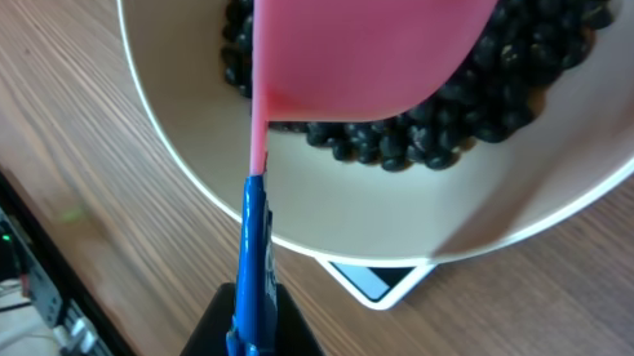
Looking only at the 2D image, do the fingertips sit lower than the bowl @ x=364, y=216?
Yes.
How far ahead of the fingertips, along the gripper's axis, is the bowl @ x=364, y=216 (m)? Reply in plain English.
Projected onto the approach axis, the distance from the fingertips to the bowl @ x=364, y=216 comes to 0.046 m.
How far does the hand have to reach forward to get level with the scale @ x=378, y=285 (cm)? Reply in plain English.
The forward offset of the scale @ x=378, y=285 from the gripper's fingertips along the tool axis is 9.5 cm.
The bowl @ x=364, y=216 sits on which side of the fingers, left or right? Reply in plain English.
Relative to the gripper, the bowl @ x=364, y=216 is on the right.
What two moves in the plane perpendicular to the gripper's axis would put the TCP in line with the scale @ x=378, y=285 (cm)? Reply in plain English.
Aligning the claw with the scale @ x=378, y=285 in the end effector's frame takes 6.3 cm to the right and 8.1 cm down.
